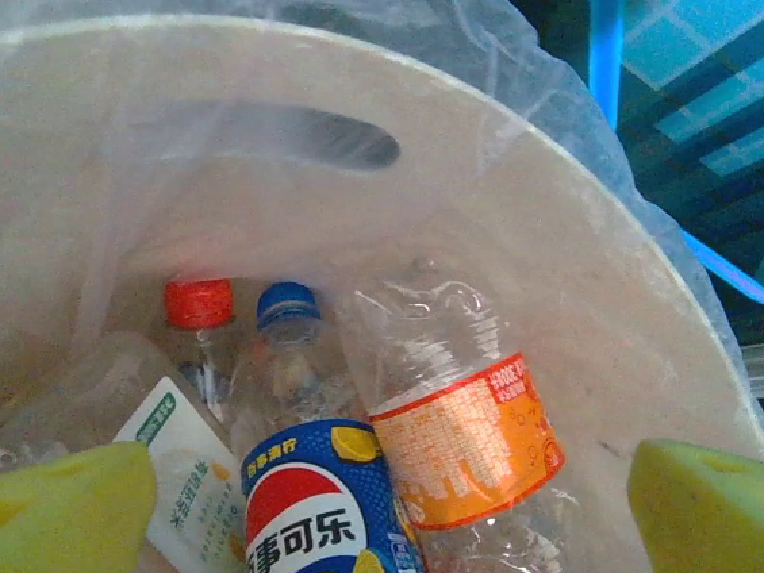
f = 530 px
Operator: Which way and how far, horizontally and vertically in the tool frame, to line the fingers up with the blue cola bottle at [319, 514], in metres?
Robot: left by 0.021 and down by 0.069
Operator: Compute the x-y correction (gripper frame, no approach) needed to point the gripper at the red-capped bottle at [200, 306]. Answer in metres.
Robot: left by 0.085 and down by 0.050
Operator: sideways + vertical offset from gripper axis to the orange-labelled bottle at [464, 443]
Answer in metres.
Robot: right by 0.024 and down by 0.052
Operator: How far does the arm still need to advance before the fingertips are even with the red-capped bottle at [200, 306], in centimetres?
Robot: 14.1
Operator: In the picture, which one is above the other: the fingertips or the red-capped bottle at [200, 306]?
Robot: the red-capped bottle at [200, 306]
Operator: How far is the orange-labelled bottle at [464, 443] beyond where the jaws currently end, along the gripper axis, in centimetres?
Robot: 5.8
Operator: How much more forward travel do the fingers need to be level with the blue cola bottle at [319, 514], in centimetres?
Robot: 4.5
